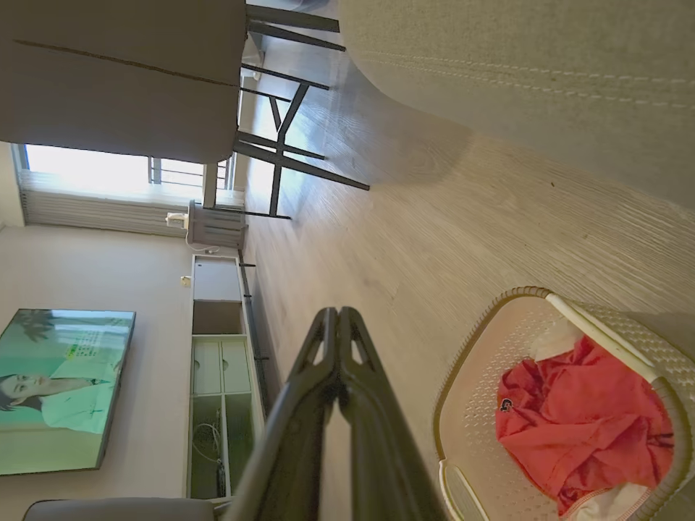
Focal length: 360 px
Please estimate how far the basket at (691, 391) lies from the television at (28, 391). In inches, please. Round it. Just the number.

104

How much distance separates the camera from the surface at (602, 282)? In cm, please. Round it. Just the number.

46

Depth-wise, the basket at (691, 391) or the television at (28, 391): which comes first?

basket

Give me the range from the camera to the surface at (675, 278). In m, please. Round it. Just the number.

0.39

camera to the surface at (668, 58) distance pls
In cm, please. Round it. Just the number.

14

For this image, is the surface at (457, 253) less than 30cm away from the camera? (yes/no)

No

